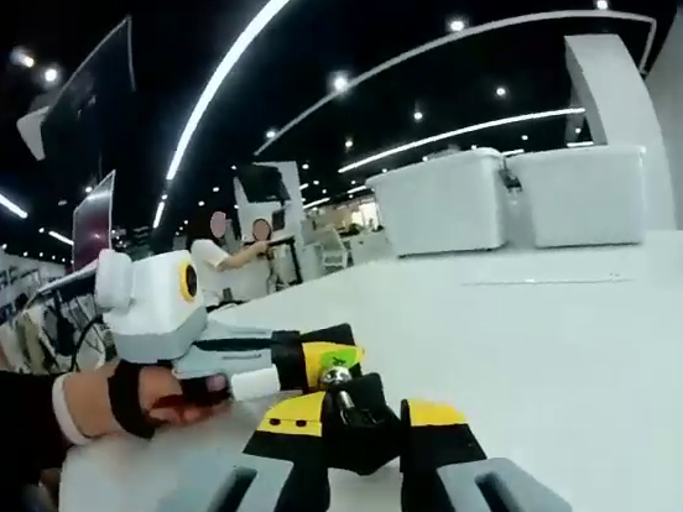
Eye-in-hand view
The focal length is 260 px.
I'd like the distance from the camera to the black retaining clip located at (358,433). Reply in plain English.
3.4 inches from the camera.
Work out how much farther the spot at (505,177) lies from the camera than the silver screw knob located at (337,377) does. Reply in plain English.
18.2 inches more distance.
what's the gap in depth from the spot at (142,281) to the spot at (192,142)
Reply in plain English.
Approximately 126.5 inches.
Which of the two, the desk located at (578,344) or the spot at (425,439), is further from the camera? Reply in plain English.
It would be the desk located at (578,344).
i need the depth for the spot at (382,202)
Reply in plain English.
Looks like 32.5 inches.
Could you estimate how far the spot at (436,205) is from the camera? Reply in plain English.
Roughly 27.7 inches from the viewpoint.
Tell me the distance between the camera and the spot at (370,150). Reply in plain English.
The camera is 187.7 inches from the spot at (370,150).
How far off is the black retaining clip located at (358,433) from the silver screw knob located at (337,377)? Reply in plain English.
About 2.3 inches.
